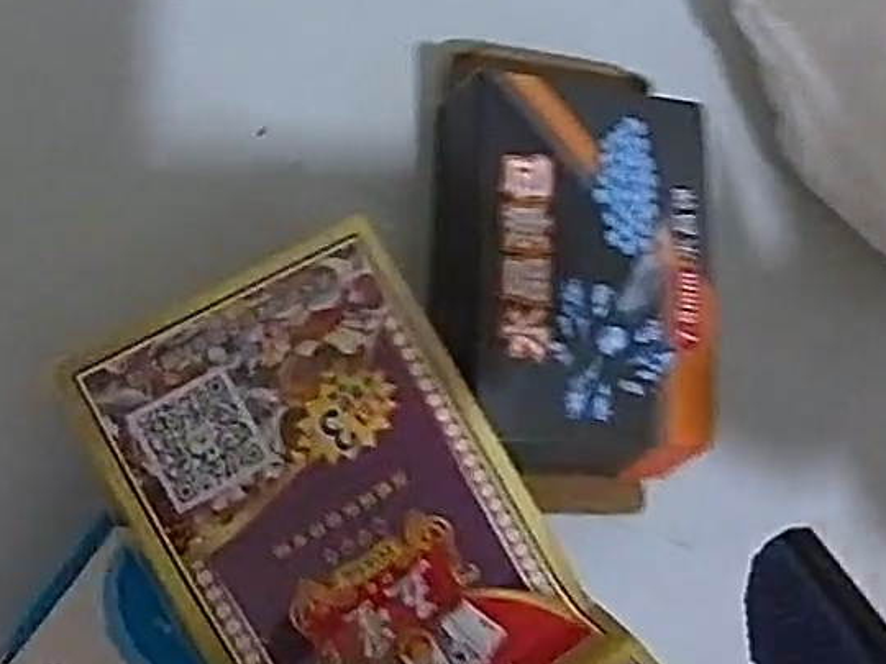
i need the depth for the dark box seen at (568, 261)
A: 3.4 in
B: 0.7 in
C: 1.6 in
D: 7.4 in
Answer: D
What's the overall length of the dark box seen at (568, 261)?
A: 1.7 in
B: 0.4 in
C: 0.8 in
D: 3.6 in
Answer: D
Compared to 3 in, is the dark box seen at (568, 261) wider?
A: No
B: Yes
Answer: A
